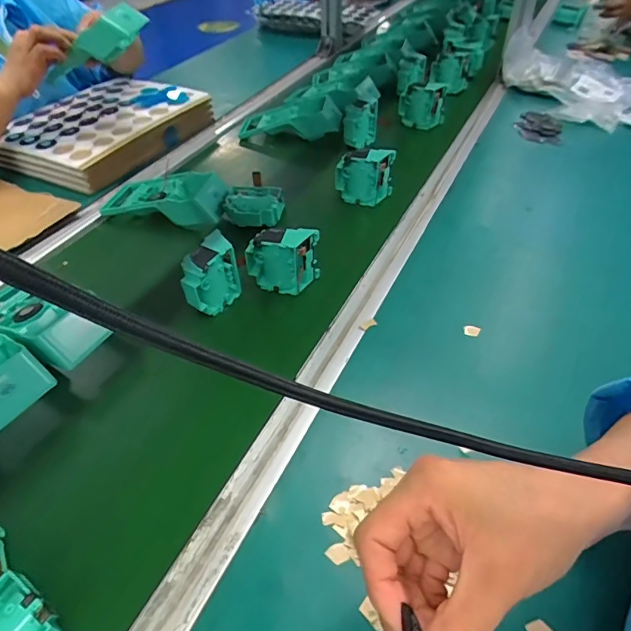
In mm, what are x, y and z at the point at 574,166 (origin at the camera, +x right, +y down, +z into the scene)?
(545, -314, 1002)

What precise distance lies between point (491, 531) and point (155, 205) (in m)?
0.603

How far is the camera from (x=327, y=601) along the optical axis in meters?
0.352

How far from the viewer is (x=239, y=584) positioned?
1.170 feet

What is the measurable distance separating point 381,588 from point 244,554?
0.192 m

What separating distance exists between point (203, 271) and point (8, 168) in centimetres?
53.7

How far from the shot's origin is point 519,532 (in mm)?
205

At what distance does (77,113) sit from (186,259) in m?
0.538

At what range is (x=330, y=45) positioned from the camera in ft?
3.960

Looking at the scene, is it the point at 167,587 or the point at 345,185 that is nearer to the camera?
the point at 167,587

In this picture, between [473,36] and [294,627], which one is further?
[473,36]

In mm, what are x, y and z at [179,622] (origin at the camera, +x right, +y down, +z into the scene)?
(-96, 218, 338)

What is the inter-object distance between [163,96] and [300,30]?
58.4 centimetres

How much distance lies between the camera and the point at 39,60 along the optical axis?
0.698m

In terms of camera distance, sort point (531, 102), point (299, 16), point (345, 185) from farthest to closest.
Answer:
point (299, 16)
point (531, 102)
point (345, 185)

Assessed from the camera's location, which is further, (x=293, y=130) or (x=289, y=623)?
(x=293, y=130)

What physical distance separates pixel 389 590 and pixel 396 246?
19.75 inches

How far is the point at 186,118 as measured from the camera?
0.852m

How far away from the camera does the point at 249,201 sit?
2.202 ft

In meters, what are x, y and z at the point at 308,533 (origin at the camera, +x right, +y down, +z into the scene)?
(-0.006, 0.173, 0.379)

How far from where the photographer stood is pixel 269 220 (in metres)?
0.668

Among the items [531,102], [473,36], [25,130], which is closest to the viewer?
[25,130]

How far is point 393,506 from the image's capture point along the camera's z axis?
221 millimetres
